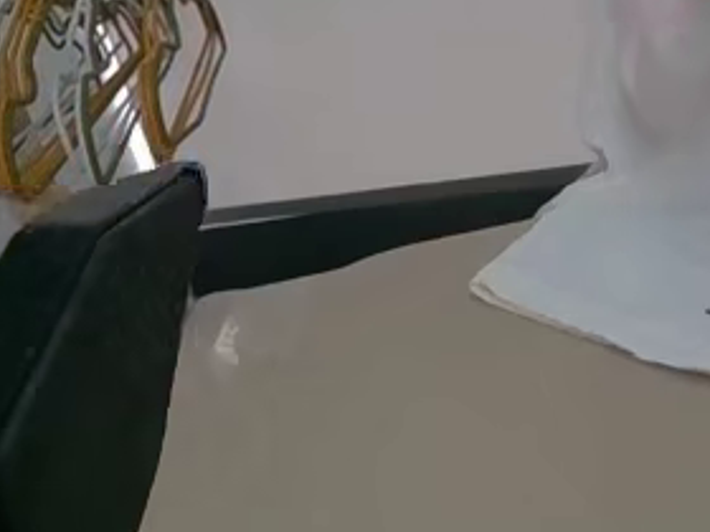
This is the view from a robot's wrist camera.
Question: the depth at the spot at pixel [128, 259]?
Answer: 8.5 centimeters

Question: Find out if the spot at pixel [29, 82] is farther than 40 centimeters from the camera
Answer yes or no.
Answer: Yes

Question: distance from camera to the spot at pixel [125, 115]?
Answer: 63.2 centimeters

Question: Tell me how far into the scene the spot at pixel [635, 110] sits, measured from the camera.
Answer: 68.3 centimeters

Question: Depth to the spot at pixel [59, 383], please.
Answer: 7.1 centimeters

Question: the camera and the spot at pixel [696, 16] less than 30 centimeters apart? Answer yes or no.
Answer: No

